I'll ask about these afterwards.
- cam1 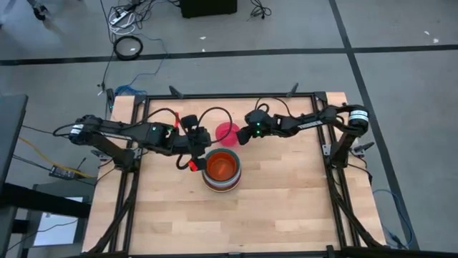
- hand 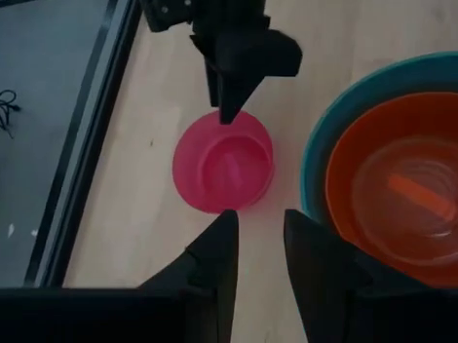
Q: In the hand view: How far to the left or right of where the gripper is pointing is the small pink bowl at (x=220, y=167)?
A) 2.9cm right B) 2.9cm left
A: B)
